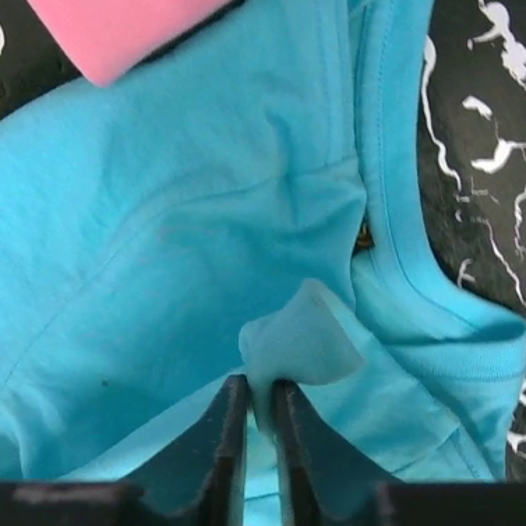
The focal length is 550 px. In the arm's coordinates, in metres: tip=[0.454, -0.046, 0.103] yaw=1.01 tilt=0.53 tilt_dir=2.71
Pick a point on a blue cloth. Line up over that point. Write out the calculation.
Blue cloth: pixel (45, 307)
Where the gripper would land: (260, 388)
Gap right in the picture: about -0.102 m
Gap up in the picture: about -0.007 m, after correcting for the viewing angle (in raw pixels, the point is above the landing spot)
Picture right, in the arm's axes = (cos(yaw), sin(yaw)) = (cos(1.01), sin(1.01)) = (0.532, 0.847)
Picture up, in the arm's axes = (-sin(yaw), cos(yaw)) = (-0.847, 0.532)
Move = gap right * picture right + gap up * picture up = -0.102 * (0.532, 0.847) + (-0.007) * (-0.847, 0.532) = (-0.048, -0.090) m
Target = tip + move = (0.454, -0.046) + (-0.048, -0.090) = (0.406, -0.136) m
Distance to move = sqrt((-0.048)^2 + (-0.090)^2) = 0.102 m
Already lined up (within 0.02 m)? 0.102 >= 0.02, so no
